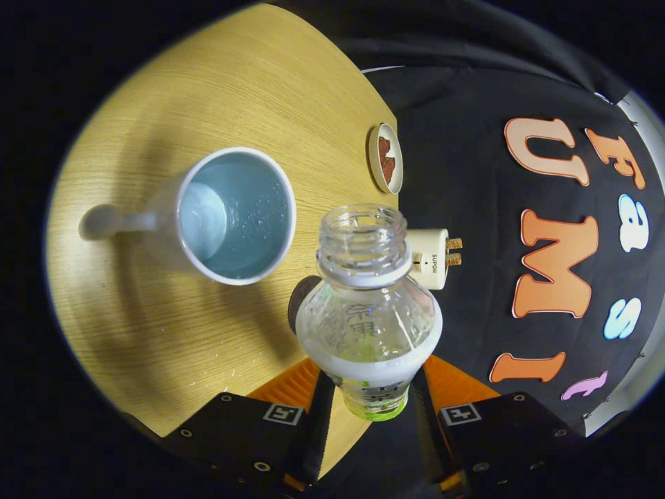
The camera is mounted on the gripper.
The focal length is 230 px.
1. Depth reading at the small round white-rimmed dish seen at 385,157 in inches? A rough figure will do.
approx. 20 in
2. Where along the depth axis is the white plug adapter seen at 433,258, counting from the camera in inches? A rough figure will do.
approx. 14 in
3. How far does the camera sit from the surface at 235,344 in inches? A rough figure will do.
approx. 7 in
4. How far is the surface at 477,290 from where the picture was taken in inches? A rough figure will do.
approx. 21 in
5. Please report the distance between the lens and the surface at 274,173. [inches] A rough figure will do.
approx. 5 in
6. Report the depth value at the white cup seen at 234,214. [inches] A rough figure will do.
approx. 6 in
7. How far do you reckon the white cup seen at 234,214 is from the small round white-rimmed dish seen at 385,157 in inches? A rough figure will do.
approx. 18 in
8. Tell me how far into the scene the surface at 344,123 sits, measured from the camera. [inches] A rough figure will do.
approx. 13 in
